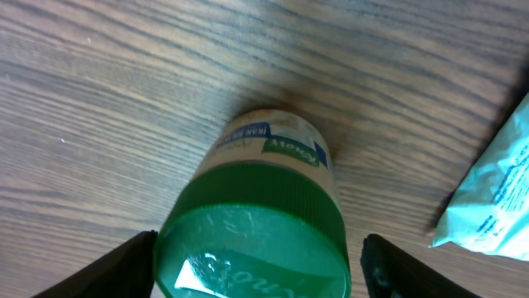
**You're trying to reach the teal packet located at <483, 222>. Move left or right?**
Right.

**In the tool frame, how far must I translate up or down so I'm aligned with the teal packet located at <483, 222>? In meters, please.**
Down 0.022 m.

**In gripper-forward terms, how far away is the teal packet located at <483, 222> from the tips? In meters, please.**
0.039 m.

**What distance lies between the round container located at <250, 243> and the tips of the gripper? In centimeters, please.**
1.8 cm.

